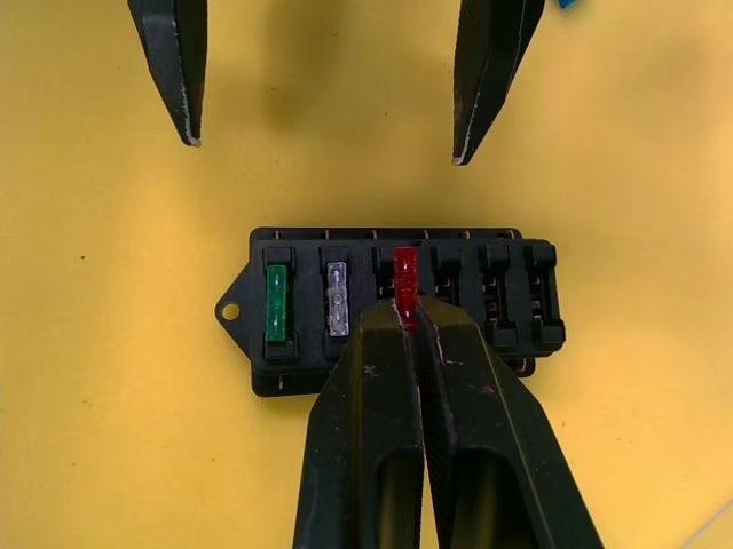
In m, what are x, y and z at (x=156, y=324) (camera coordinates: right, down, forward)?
(-0.061, 0.015, 0.130)

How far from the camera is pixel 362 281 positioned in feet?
0.419

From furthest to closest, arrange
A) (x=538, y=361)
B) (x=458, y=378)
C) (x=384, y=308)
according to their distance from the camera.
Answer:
1. (x=538, y=361)
2. (x=384, y=308)
3. (x=458, y=378)

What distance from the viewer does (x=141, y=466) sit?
4.81 inches

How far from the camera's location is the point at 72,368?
0.123m

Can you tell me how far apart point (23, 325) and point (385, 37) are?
0.148m

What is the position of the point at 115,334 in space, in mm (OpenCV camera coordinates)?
(-71, 18, 127)

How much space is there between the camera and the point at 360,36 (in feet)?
0.530

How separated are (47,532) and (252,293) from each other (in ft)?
0.263

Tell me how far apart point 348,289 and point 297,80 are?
78 millimetres

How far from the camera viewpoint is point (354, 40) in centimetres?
16.1

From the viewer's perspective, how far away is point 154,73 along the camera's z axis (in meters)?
0.103

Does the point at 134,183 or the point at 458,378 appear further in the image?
the point at 134,183

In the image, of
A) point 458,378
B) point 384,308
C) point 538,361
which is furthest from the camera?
point 538,361

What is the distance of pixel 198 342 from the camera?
0.131m

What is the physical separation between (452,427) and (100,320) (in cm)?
11.0

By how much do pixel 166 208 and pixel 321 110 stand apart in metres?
0.060

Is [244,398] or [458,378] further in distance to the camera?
[244,398]

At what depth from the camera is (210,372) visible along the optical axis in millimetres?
130

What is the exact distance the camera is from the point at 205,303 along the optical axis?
134 millimetres

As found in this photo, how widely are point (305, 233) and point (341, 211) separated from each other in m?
0.017

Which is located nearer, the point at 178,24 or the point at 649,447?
the point at 178,24

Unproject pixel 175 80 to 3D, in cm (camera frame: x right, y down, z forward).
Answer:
(-4.4, -4.4, 10.4)
